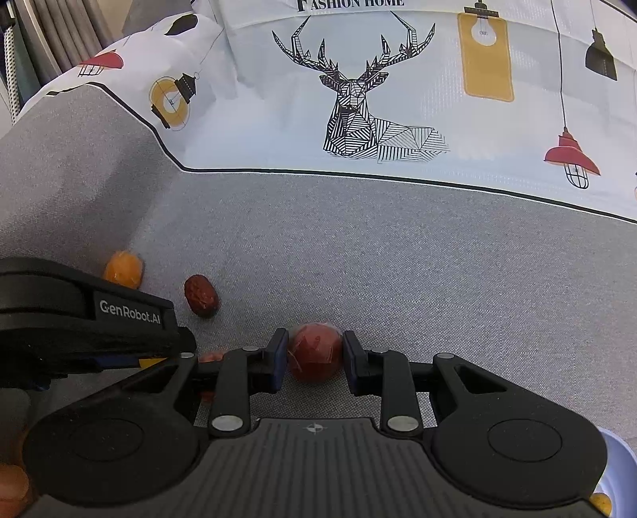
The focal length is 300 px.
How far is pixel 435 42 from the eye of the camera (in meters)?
0.240

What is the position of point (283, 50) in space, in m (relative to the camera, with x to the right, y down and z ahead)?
(-0.040, -0.266, 0.294)

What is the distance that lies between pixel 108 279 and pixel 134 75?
20.7cm

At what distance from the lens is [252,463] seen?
0.046 m

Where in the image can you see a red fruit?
[315,353]

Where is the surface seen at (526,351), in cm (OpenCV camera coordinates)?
(13.0, 5.2, 14.5)

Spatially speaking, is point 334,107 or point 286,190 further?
point 334,107

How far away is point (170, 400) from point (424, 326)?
14.8cm

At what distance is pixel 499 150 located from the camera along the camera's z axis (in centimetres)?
24.0

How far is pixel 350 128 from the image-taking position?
0.282 m

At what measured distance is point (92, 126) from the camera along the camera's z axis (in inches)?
7.30

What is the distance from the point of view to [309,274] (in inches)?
8.03

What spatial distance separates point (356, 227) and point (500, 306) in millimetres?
119

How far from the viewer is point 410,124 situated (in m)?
0.271

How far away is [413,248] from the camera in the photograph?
0.202m

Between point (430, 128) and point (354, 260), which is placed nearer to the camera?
point (354, 260)

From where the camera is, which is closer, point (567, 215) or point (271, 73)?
point (567, 215)

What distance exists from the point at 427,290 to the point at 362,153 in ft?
0.501
